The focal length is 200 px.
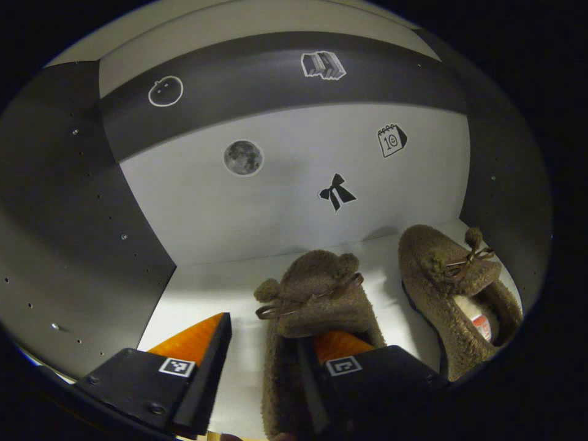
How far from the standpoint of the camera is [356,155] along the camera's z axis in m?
0.198

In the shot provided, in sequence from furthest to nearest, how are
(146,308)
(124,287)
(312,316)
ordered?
1. (146,308)
2. (124,287)
3. (312,316)

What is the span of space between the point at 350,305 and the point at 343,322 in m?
0.013

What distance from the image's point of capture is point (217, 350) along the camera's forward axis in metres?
0.081

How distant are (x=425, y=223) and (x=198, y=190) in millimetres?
330

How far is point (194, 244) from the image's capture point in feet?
0.785

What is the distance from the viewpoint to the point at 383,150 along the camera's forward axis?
0.197 m

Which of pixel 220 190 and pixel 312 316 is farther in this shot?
pixel 220 190

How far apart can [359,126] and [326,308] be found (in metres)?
0.195

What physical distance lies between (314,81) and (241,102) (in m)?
0.079

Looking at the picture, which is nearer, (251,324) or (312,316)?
(312,316)

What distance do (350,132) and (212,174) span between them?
15.7 centimetres

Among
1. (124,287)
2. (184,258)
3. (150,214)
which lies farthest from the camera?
(184,258)

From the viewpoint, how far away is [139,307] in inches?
6.24

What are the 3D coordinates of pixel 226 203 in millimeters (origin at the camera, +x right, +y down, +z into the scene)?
(-76, -23, 212)

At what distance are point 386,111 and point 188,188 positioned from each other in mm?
250

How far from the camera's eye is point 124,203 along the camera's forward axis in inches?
6.72

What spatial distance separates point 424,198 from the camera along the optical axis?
239mm

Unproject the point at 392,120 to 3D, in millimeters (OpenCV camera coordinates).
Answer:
(119, -128, 177)

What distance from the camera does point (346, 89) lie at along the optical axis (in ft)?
0.510

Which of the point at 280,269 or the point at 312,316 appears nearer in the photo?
the point at 312,316

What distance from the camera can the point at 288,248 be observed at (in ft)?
0.846

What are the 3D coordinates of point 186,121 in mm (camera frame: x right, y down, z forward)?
(-105, -118, 154)
